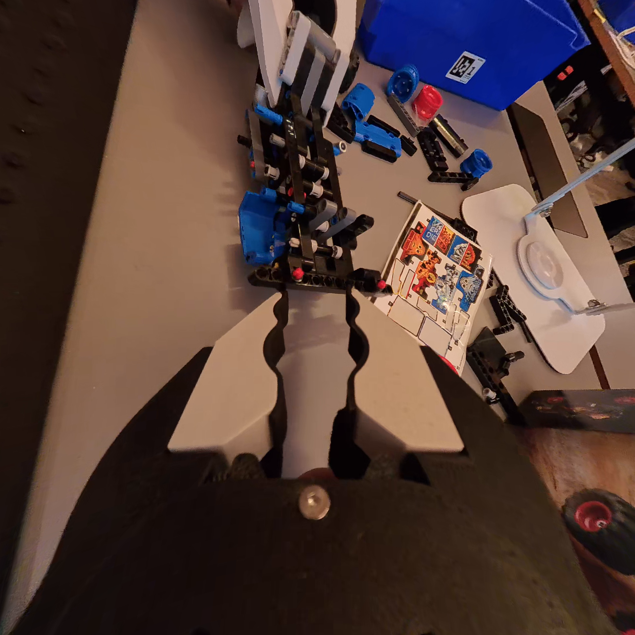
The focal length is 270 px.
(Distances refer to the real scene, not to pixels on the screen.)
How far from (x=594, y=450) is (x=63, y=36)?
1.409ft

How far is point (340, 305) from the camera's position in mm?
208

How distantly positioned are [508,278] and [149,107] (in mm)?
368

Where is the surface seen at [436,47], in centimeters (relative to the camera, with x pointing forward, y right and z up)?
(31.3, 13.9, 31.8)

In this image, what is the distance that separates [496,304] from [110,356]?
324 mm

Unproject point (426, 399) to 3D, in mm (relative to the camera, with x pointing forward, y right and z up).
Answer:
(75, 31, -23)

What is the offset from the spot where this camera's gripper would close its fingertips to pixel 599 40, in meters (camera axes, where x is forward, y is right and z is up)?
(1.136, 1.363, 1.325)

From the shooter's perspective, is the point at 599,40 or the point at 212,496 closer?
the point at 212,496

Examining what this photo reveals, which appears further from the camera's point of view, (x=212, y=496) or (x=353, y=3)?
(x=353, y=3)

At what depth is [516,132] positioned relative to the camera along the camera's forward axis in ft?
1.431

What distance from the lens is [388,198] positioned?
26.5 centimetres

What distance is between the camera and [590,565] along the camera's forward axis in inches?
7.68

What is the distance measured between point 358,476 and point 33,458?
0.162 meters

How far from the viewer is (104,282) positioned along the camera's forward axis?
0.496ft

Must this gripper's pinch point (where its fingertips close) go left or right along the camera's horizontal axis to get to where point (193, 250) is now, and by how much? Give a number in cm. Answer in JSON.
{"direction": "left", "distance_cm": 8.2}

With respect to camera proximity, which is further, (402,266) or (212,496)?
(402,266)

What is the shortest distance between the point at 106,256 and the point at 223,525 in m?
0.168

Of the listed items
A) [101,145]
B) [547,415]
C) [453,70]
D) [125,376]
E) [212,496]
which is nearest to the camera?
[212,496]

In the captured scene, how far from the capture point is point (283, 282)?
13.7cm

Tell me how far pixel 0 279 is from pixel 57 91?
11.7 centimetres

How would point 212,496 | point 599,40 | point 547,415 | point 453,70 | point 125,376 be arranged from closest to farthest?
1. point 212,496
2. point 125,376
3. point 547,415
4. point 453,70
5. point 599,40

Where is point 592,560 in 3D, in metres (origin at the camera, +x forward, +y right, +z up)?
(0.193, 0.199, -0.176)

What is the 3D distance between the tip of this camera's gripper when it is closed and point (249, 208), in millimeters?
71

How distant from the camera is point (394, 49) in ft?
1.011

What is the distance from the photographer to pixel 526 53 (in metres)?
0.336

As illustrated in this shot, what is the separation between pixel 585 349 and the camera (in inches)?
12.48

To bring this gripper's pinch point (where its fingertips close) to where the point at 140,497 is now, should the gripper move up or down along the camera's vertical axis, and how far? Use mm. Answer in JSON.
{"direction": "down", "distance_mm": 51}
